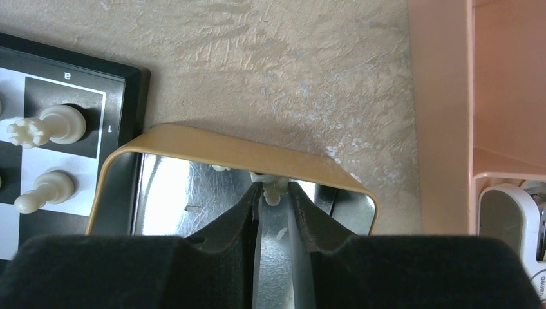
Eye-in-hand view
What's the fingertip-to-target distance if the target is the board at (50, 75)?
115 millimetres
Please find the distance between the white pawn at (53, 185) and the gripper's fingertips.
105 millimetres
